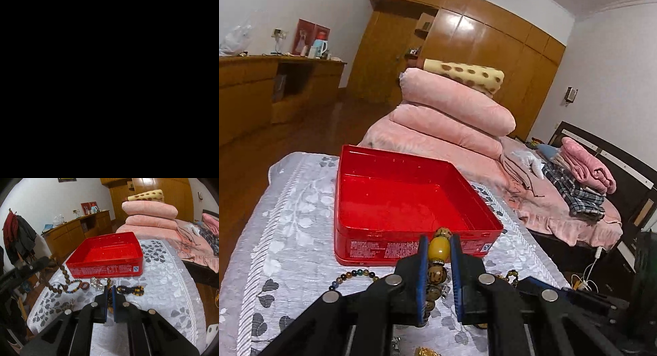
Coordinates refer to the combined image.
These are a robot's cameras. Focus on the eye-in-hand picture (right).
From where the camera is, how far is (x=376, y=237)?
0.22 m

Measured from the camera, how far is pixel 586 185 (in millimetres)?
969

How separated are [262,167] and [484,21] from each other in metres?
3.55

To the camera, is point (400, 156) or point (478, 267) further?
point (400, 156)

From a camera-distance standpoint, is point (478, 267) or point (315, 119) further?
point (315, 119)

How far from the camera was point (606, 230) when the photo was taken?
41.71 inches

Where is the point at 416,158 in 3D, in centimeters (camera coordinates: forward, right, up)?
(44.9, -4.5, 4.1)

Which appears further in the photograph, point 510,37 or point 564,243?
point 510,37

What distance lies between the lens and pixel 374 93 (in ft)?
11.62

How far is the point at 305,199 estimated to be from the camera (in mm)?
293

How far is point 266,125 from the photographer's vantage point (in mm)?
1273

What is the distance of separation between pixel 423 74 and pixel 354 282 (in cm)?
98.1

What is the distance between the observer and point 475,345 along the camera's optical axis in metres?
0.18

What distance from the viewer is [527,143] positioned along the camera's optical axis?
248.7 centimetres

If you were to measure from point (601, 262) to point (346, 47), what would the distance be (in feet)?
14.23

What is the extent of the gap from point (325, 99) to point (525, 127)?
3.27m

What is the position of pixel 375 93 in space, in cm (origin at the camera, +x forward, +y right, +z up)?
(354.2, -116.5, 160.7)
